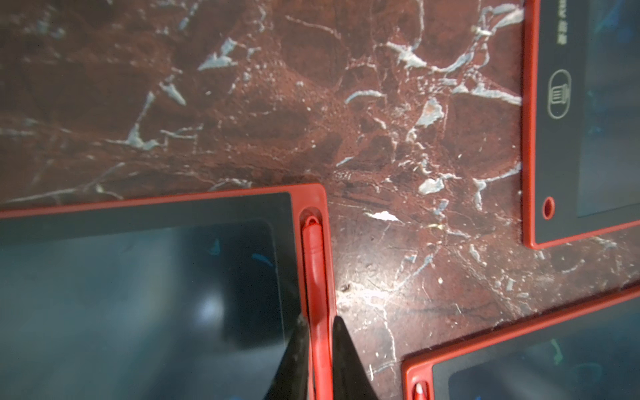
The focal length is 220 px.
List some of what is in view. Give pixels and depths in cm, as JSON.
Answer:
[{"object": "writing tablet", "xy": [104, 294], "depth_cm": 8.9}]

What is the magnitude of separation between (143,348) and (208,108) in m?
0.097

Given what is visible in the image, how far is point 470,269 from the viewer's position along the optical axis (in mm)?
119

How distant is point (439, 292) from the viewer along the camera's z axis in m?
0.118

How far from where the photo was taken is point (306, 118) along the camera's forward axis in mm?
95

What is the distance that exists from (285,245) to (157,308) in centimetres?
5.8

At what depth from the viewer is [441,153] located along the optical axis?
4.21 inches

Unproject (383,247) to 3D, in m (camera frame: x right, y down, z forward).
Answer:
(0.031, 0.022, 0.109)

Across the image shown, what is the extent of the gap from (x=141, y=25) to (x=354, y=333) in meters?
0.151

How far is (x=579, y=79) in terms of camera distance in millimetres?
109

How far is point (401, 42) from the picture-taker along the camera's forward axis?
0.096 m

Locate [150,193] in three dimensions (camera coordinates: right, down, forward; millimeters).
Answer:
(-67, -2, 89)

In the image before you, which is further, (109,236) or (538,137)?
(538,137)

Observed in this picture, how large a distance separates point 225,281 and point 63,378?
0.241ft

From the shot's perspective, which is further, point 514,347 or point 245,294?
point 514,347

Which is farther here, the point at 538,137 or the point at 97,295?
the point at 538,137

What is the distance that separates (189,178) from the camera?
0.091 m

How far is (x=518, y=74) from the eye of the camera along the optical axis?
107 millimetres
